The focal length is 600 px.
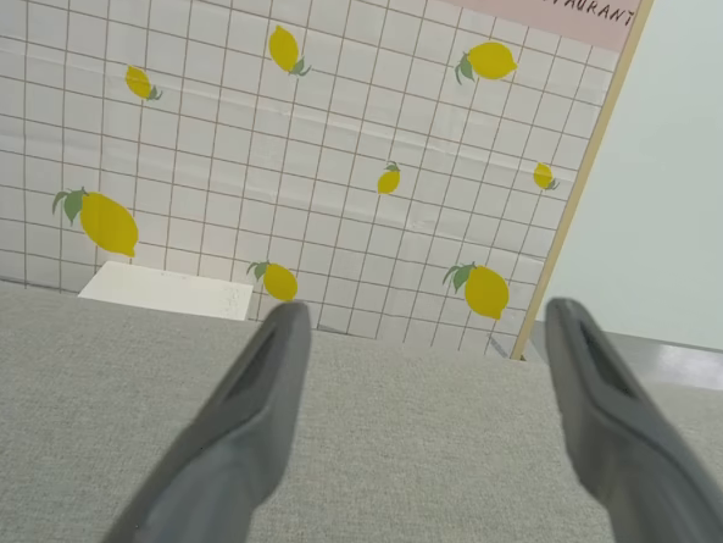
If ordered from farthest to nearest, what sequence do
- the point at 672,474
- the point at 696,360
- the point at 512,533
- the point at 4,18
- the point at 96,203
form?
1. the point at 696,360
2. the point at 96,203
3. the point at 4,18
4. the point at 512,533
5. the point at 672,474

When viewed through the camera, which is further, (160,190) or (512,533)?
(160,190)

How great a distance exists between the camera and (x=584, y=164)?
0.86 meters

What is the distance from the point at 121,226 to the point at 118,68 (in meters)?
0.21

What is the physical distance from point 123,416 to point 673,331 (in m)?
1.18

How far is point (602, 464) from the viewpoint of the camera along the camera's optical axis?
0.08m

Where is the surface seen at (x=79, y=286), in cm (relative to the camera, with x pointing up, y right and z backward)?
(-2.0, -40.9, -89.5)

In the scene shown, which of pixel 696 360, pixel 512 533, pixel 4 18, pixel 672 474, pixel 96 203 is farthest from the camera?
pixel 696 360

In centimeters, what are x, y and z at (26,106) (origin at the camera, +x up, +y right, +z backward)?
(21.2, -43.0, -79.3)

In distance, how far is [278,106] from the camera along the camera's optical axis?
0.81 meters

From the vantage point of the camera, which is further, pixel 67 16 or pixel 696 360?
pixel 696 360

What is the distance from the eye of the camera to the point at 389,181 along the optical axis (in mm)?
860

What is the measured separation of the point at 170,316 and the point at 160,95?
1.575 feet

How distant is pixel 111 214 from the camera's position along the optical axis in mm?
860

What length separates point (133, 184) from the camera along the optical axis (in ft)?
2.77

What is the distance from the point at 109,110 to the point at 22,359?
1.806ft

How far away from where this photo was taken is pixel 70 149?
819 millimetres

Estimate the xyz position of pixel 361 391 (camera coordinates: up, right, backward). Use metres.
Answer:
(-0.073, -0.001, -0.372)

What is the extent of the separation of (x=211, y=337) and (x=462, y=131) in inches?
21.75

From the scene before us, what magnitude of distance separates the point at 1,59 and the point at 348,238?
493 mm

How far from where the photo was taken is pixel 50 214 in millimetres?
855

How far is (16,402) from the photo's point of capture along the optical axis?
302mm

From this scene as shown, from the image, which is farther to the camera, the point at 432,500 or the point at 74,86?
the point at 74,86
